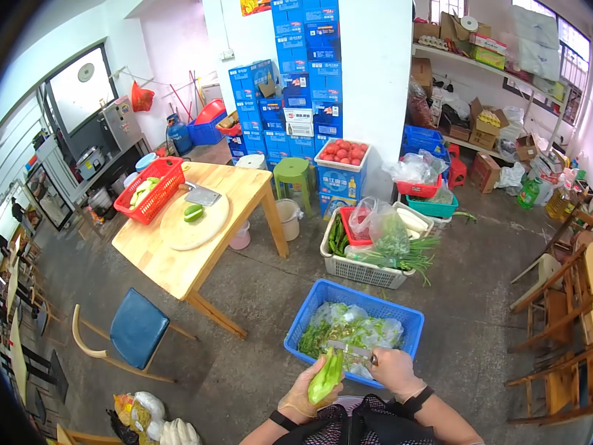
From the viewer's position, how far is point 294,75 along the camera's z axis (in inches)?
46.76

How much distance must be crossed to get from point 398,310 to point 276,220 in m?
0.811

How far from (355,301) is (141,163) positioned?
6.544 feet

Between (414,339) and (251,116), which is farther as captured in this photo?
(251,116)

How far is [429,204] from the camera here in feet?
4.177

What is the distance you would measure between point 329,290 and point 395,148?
37.50 inches

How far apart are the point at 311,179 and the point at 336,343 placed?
141.9 cm

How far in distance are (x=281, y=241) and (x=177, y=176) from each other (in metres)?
0.733

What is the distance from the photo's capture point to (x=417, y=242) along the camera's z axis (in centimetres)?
116.9

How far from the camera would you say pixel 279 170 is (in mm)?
1495

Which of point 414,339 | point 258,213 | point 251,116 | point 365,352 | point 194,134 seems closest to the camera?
point 365,352

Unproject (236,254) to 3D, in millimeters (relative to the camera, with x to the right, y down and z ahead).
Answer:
(-419, 220, 1536)

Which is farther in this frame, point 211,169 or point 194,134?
point 194,134

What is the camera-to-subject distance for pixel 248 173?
1.096m

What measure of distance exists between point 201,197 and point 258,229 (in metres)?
0.772

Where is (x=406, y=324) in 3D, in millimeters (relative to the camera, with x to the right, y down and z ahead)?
(585, 558, 1044)

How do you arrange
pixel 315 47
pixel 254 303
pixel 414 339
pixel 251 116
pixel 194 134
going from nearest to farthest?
pixel 414 339 → pixel 315 47 → pixel 254 303 → pixel 251 116 → pixel 194 134

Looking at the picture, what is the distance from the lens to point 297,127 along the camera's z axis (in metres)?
1.468

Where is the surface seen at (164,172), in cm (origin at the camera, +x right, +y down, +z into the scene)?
(-74.8, -27.9, 110.9)

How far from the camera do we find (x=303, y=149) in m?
1.588

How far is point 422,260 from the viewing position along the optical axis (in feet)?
3.822

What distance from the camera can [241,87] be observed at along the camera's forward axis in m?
1.323
